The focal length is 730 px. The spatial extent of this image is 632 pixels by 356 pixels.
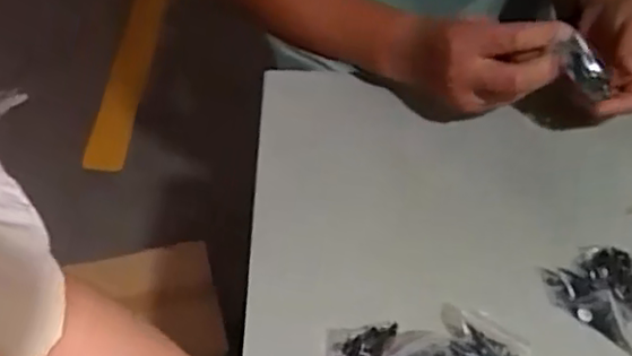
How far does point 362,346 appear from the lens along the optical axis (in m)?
0.506

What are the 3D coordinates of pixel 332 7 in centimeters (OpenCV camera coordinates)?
(1.7, -17.2, 74.4)

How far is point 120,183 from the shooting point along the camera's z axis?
1.716 meters

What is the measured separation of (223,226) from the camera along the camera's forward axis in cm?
159.7

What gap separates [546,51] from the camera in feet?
1.967

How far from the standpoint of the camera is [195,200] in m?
1.643

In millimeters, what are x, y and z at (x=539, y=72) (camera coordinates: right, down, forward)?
(180, -85, 594)

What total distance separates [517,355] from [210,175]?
1.184m

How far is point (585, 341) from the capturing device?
1.752 feet

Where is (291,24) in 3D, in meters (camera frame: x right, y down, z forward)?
(-0.029, -0.177, 0.846)

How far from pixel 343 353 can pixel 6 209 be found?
0.925ft

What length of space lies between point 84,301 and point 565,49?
436mm

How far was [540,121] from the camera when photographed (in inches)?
26.99

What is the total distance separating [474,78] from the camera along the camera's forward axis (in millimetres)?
611

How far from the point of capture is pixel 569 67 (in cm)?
61.6
